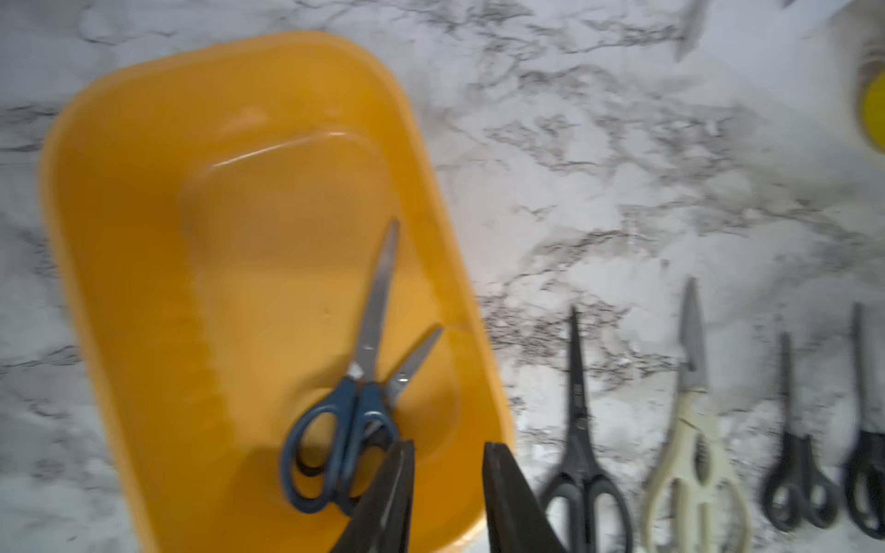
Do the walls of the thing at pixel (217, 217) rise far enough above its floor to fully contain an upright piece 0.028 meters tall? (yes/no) Yes.
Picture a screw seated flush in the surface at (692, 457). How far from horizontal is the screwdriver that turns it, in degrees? 78
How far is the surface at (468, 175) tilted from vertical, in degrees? 90
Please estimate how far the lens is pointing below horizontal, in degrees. 81
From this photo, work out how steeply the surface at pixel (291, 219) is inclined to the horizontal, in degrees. 0
